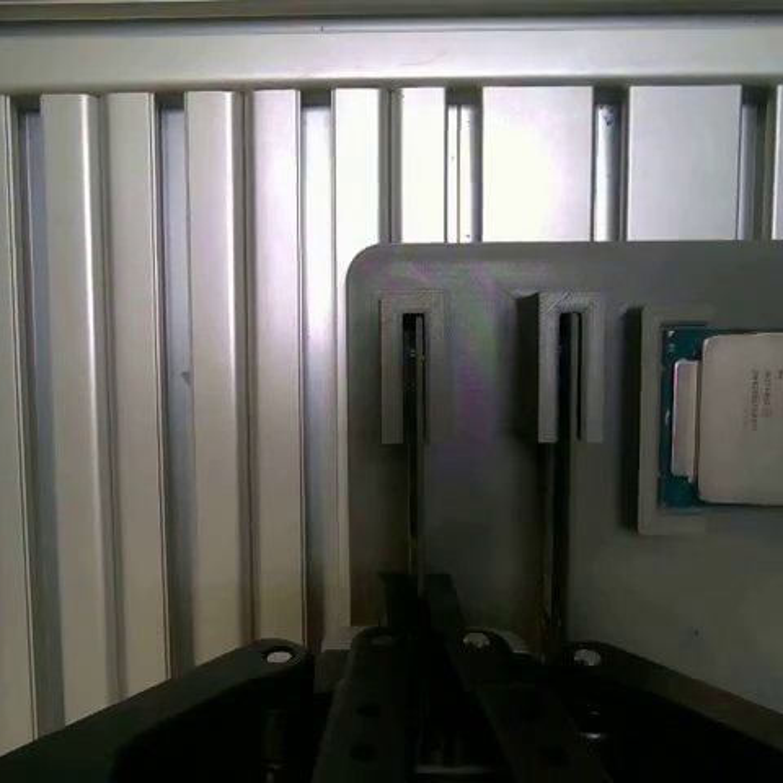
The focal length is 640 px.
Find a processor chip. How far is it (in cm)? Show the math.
Position in the image: (777, 390)
Edges: (773, 503), (779, 334)
Span in pixels = √((779 - 773)² + (503 - 334)²) = 169 px
Actual span ≈ 4.1 cm
Depth = focal length · actual span / span in pixels = 640 · 4.1 / 169 = 15.5 cm
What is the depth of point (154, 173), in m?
0.18
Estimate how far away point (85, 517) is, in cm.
18.3
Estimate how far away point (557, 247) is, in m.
0.17
